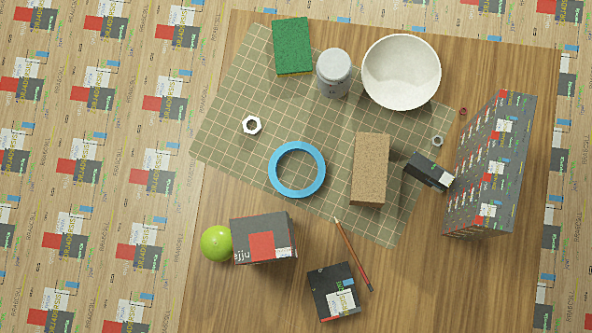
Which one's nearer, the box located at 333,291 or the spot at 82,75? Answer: box located at 333,291
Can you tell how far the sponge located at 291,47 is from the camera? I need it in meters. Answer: 1.23
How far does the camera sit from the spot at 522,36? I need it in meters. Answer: 1.93
